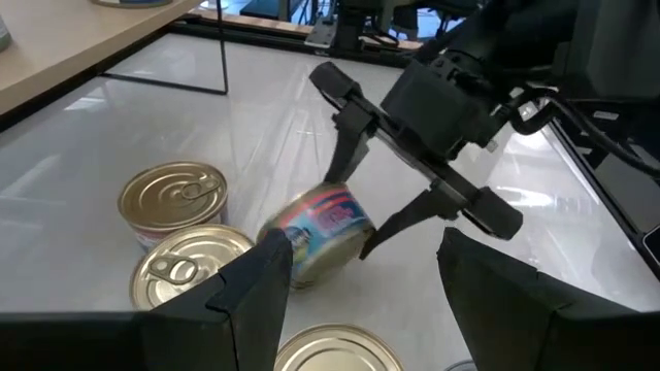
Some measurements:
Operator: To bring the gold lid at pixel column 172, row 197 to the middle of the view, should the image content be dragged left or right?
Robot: right
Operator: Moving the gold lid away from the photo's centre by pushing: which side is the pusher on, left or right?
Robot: right
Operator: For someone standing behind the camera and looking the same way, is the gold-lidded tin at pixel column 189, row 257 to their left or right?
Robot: left
